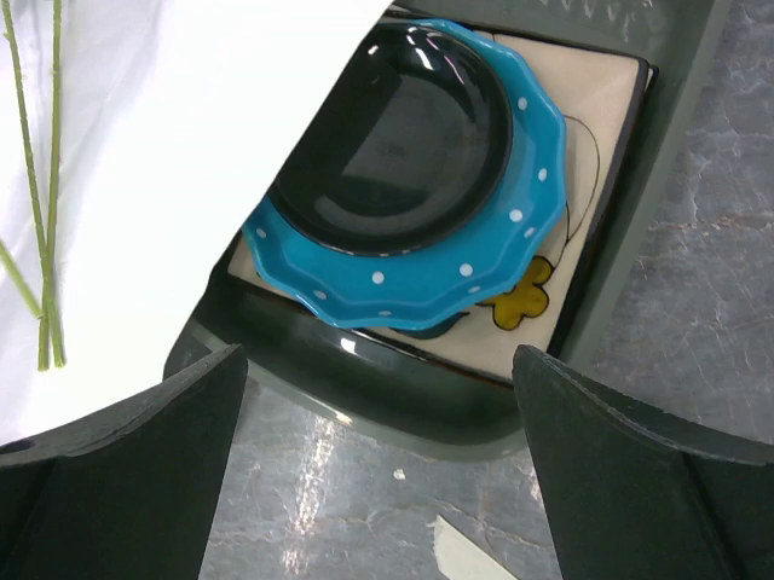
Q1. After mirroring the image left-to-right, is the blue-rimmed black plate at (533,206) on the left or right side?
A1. left

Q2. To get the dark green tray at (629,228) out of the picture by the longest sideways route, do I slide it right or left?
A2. left

